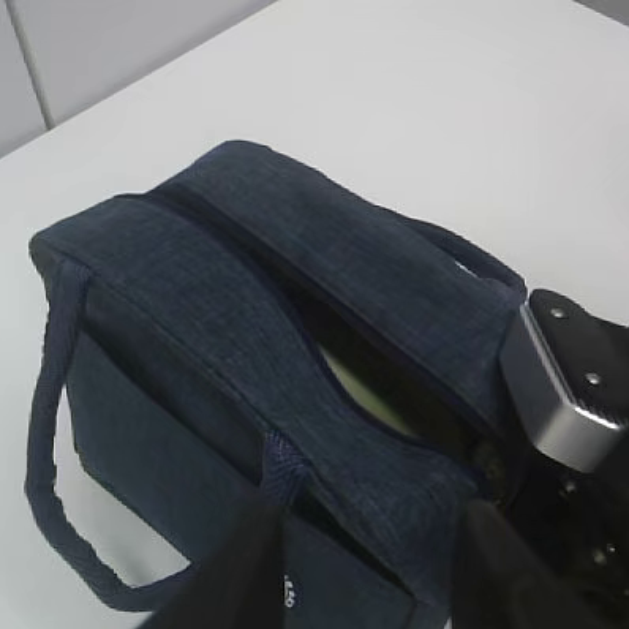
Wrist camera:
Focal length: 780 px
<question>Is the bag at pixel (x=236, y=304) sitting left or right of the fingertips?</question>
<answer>left</answer>
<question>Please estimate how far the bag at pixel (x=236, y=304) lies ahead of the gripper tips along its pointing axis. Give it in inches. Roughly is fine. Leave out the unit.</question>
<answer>7</answer>
